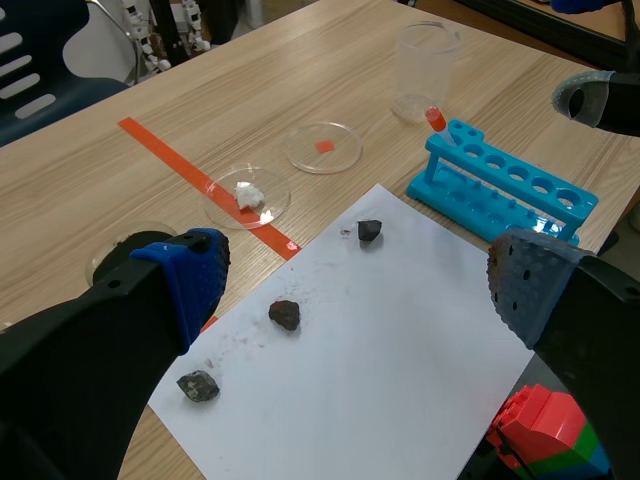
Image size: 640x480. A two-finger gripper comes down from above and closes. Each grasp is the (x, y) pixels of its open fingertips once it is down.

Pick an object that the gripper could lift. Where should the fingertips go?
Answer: [[460, 202], [539, 188]]

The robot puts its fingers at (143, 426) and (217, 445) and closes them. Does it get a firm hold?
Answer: No

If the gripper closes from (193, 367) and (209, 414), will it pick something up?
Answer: Yes

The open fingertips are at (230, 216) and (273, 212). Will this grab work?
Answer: No

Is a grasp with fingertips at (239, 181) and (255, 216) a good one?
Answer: Yes

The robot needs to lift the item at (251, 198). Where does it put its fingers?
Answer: [[227, 202], [271, 193]]

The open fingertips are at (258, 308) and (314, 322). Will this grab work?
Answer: Yes

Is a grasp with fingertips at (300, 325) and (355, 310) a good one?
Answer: No

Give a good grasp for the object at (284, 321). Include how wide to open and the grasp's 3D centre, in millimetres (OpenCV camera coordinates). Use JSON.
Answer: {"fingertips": [[257, 322], [313, 310]], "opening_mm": 48, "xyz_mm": [-32, 58, 331]}

